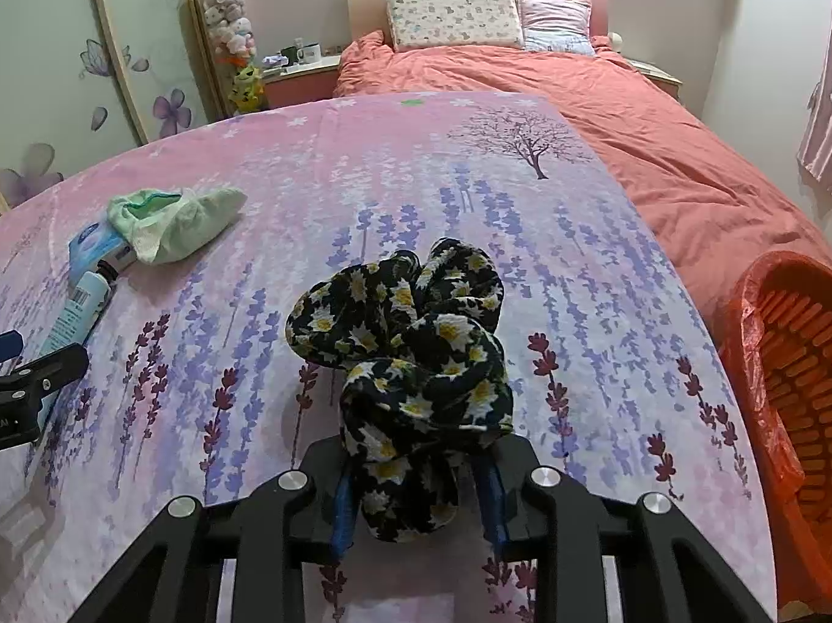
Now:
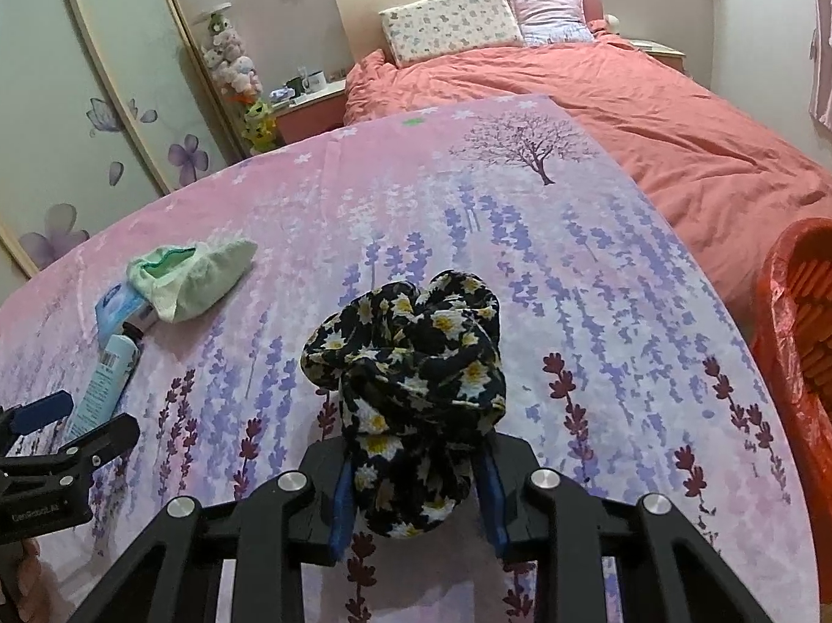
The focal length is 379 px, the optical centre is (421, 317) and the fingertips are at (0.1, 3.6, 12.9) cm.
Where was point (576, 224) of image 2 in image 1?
[566, 219]
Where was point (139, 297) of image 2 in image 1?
[118, 236]
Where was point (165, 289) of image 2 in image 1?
[147, 230]
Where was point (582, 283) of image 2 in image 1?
[569, 273]
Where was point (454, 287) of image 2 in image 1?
[457, 262]
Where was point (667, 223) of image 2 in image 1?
[651, 232]
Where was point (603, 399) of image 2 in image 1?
[584, 381]
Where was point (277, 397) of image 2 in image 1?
[257, 348]
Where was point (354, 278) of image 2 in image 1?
[344, 240]
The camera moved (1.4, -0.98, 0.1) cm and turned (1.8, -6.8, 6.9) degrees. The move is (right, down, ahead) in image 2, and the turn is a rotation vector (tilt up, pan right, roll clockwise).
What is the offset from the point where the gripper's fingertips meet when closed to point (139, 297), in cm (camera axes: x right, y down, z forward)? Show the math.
In image 1: (118, 236)
Lens distortion: too large to triangulate
Depth by eye ≈ 20.4 cm
Right of the camera ≈ -19.1 cm
Down from the camera ≈ -1.4 cm
Offset = (right, down, depth) − fingertips = (-19.1, -1.4, 20.4) − (0.1, 3.6, 12.9) = (-19.2, -5.0, 7.5) cm
Between the fingers? no
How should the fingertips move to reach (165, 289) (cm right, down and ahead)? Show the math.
In image 1: (147, 230)
Lens distortion: too large to triangulate
Depth by eye ≈ 19.8 cm
Right of the camera ≈ -16.1 cm
Down from the camera ≈ -1.8 cm
Offset = (right, down, depth) − fingertips = (-16.1, -1.8, 19.8) − (0.1, 3.6, 12.9) = (-16.2, -5.4, 6.9) cm
Between the fingers? no
